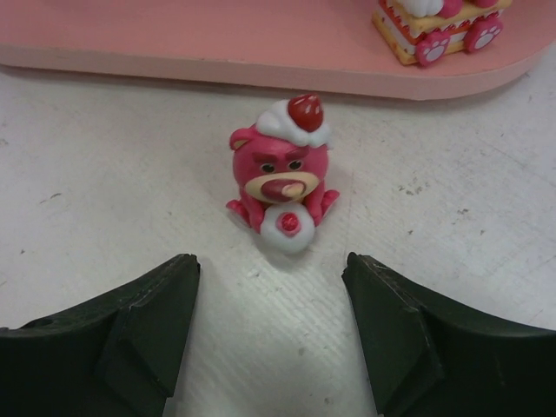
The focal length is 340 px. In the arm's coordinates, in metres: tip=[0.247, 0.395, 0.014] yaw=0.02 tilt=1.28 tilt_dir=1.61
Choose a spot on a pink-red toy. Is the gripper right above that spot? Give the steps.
Pink-red toy: at (281, 154)
Spot straight below the gripper: (269, 250)
Offset right in the picture ~ 0.006 m
Offset up in the picture ~ 0.021 m
Picture right, in the arm's axes = (cos(yaw), sin(yaw)) = (cos(0.02), sin(0.02)) = (1.000, 0.020)
Picture up, in the arm's axes = (-sin(yaw), cos(yaw)) = (-0.020, 1.000)
Move = offset right * picture right + offset up * picture up = 0.006 * (1.000, 0.020) + 0.021 * (-0.020, 1.000) = (0.006, 0.021) m
Goal = tip + move = (0.247, 0.395) + (0.006, 0.021) = (0.253, 0.416) m
Length of the move = sqrt(0.006**2 + 0.021**2) = 0.022 m
Lined up (within 0.02 m)? 0.022 >= 0.02, so no
